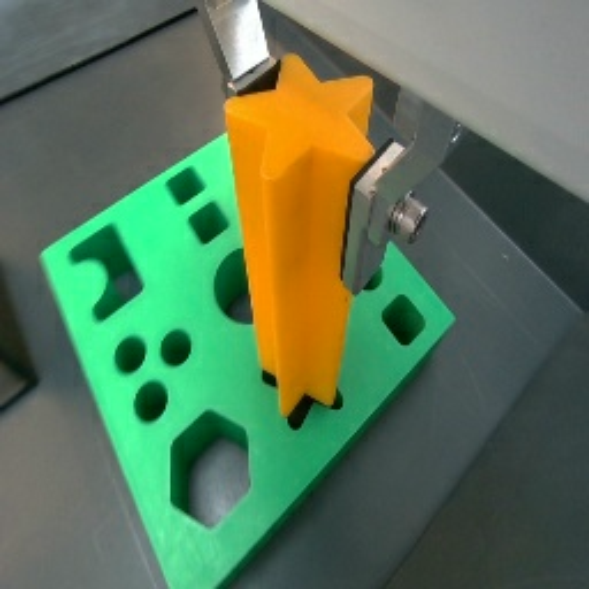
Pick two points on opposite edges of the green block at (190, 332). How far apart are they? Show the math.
Real size ≈ 23.7 cm
Edge pixels: (79, 231), (332, 461)
Apparent size = √((332 - 79)² + (461 - 231)²) = 342 px
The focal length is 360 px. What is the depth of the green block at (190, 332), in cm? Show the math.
Distance = focal length · real size / apparent size = 360 · 23.7 / 342 = 24.9 cm
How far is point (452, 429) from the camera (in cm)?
28.2
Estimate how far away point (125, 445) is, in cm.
22.3
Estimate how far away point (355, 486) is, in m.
0.264
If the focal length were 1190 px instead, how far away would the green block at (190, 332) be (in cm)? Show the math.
Distance = focal length · real size / apparent size = 1190 · 23.7 / 342 = 82.5 cm
